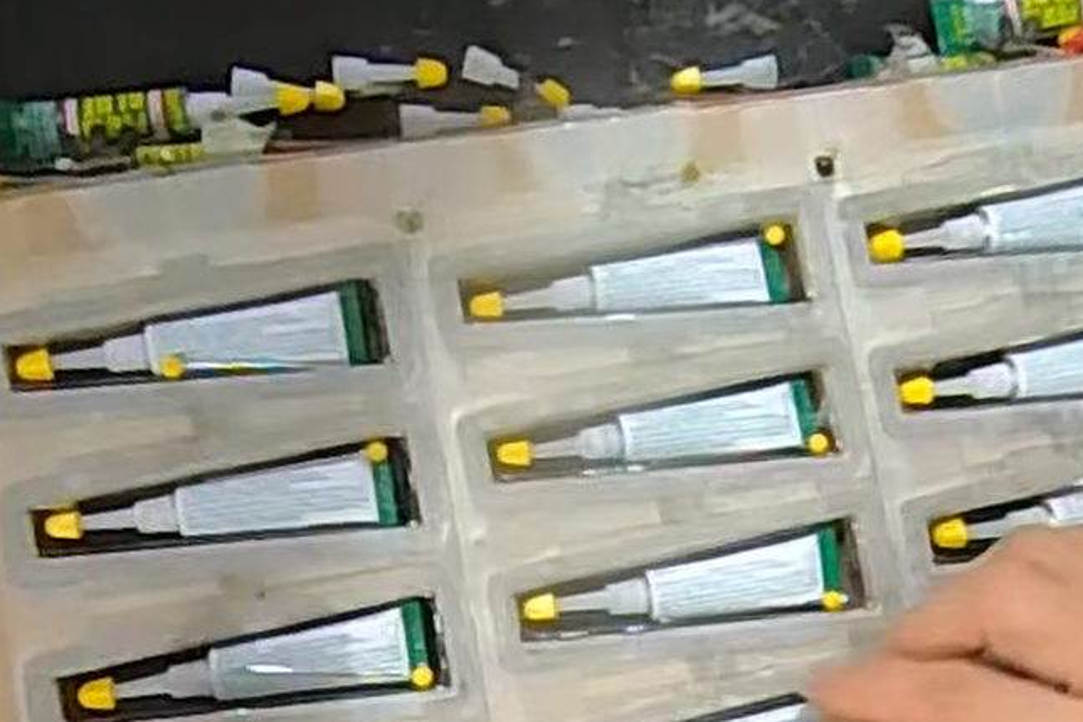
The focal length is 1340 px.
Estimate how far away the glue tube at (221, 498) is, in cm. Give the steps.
Opposite edges: (45, 513), (400, 481)
Real span: about 8.8 cm
Span in the image = sqrt((400 - 45)^2 + (513 - 481)^2) = 356 px
Depth = focal length * real span / span in the image = 1340 * 8.8 / 356 = 33.1 cm
